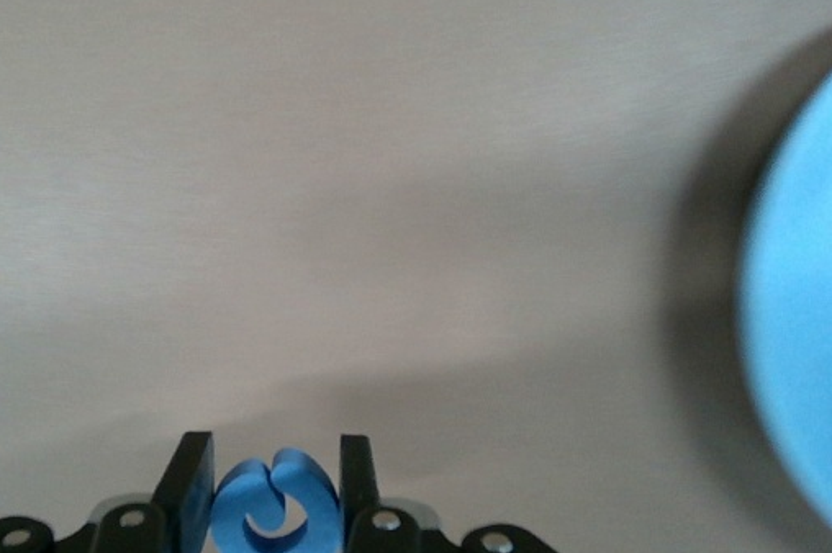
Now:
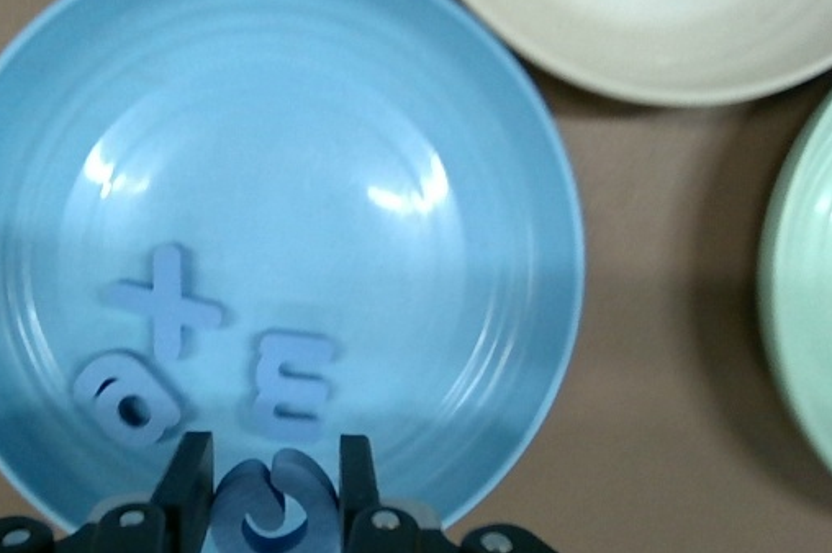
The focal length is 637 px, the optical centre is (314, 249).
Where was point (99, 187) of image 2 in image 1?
out of view
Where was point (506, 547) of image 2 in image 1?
on the gripper
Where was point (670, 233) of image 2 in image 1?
out of view
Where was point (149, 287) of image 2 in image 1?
out of view
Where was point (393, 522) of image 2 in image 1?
on the gripper
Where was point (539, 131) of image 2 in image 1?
out of view
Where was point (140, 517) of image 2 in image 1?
on the gripper
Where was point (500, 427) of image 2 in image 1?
out of view
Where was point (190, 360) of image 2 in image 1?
out of view
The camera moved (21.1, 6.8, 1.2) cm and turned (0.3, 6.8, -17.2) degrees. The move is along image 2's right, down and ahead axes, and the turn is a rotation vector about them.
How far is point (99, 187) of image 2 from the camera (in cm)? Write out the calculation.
Match in image 1: out of view, so can't triangulate
Depth by eye ≈ 20.6 cm
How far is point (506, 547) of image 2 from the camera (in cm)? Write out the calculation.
Match in image 1: it moves with the camera, so can't triangulate
Depth by eye ≈ 10.7 cm
